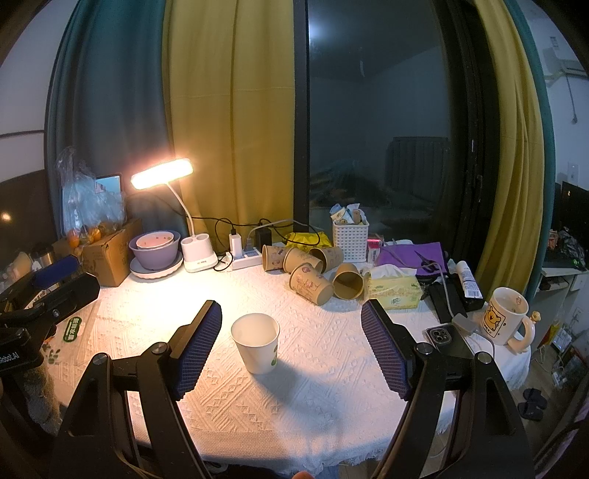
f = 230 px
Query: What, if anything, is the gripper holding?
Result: The gripper isn't holding anything.
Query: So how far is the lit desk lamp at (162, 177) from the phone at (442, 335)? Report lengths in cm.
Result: 67.7 cm
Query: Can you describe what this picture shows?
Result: A black gripper is open over a table with a white patterned cloth, where paper cups, a lit lamp, a mug and assorted household items sit in front of a dark window with yellow and teal curtains.
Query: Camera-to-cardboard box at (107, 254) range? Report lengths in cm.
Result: 44.8 cm
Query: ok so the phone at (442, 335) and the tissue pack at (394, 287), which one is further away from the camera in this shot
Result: the tissue pack
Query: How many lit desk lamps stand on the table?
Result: There is one lit desk lamp on the table.
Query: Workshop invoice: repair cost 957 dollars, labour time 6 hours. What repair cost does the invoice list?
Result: 957 dollars
